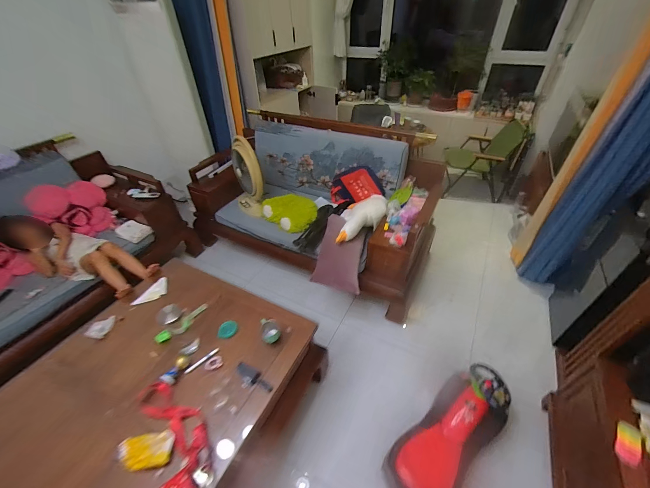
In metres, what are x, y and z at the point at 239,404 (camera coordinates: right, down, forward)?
(-0.320, 0.600, 1.053)

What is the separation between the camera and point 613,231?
1703 millimetres

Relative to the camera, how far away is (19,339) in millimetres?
1399

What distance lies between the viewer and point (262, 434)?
1174mm

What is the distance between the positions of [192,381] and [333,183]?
1.52 meters

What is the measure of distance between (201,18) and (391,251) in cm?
207.6

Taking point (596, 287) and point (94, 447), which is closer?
point (94, 447)

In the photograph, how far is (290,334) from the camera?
4.174 feet

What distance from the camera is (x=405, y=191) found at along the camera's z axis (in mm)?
1911

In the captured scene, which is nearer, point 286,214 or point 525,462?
point 525,462

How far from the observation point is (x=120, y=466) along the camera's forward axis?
0.88 m

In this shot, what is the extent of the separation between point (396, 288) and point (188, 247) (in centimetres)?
160.0

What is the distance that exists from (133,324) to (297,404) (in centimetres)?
85.0

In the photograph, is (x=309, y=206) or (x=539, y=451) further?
(x=309, y=206)

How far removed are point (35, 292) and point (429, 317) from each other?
2.24 meters

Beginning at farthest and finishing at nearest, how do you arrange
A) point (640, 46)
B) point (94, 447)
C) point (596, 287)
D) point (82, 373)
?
point (596, 287) → point (640, 46) → point (82, 373) → point (94, 447)

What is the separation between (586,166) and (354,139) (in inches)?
53.71

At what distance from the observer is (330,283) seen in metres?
1.54

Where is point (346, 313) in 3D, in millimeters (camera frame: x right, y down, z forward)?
(146, 479, 1941)

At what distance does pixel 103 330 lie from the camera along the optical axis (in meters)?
1.26

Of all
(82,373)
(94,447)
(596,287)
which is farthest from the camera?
(596,287)

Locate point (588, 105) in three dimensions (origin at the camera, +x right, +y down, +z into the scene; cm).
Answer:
(190.8, -100.3, 204.2)

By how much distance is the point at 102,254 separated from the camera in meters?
1.48
